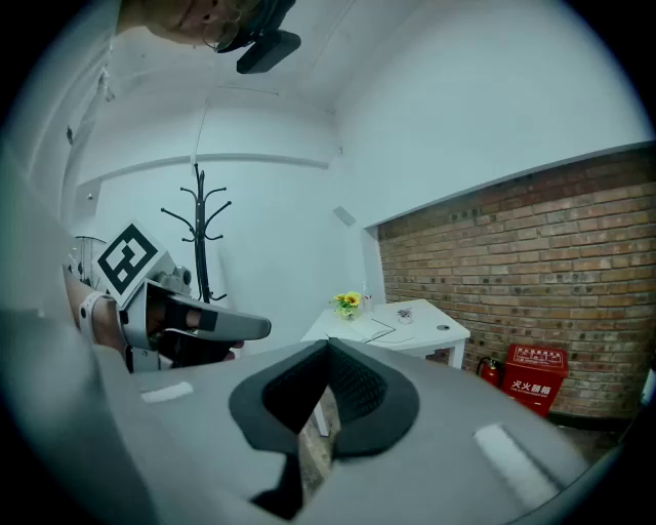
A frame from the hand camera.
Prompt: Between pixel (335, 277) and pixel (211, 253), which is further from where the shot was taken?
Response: Pixel (335, 277).

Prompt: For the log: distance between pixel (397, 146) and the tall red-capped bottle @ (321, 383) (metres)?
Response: Can't see any tall red-capped bottle.

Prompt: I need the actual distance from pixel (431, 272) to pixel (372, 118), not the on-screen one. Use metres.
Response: 1.416 m.

